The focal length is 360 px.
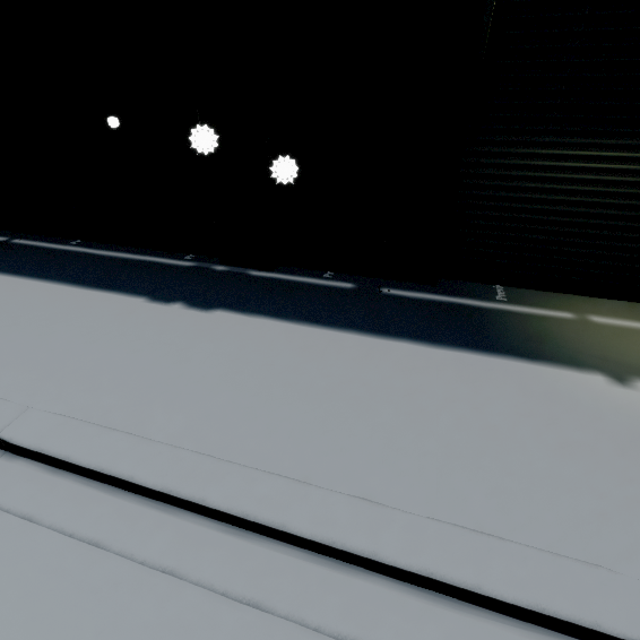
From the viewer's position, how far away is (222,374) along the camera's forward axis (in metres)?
3.90

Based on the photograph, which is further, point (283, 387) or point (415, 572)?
point (283, 387)

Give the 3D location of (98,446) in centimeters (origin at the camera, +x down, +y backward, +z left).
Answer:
(107, -309, 190)

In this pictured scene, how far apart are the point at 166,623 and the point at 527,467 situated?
2846 mm

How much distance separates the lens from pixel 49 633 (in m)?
2.32

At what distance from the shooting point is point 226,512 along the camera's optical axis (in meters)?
2.73

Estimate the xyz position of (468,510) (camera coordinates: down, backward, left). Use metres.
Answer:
(1.39, -2.76, -1.08)

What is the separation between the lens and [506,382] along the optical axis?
3.87 metres

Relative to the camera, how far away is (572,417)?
11.5 ft

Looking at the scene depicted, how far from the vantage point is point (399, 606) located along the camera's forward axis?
2.43 metres

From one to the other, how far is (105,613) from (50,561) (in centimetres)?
63

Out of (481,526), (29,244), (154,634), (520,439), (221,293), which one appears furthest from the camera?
(29,244)

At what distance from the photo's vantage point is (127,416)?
11.1 ft

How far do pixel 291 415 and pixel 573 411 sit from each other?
2682mm

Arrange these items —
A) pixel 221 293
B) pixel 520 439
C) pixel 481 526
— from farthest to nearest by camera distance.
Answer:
pixel 221 293, pixel 520 439, pixel 481 526

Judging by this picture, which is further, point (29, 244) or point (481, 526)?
point (29, 244)

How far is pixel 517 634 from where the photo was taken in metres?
2.34

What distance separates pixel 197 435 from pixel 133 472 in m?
0.55

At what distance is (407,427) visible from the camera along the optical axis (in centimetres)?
335

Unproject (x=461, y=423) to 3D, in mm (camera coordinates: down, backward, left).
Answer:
(943, -3412, -1293)

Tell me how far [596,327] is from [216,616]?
509 centimetres

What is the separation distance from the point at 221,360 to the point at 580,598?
3.44 m

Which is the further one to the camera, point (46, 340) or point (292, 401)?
point (46, 340)
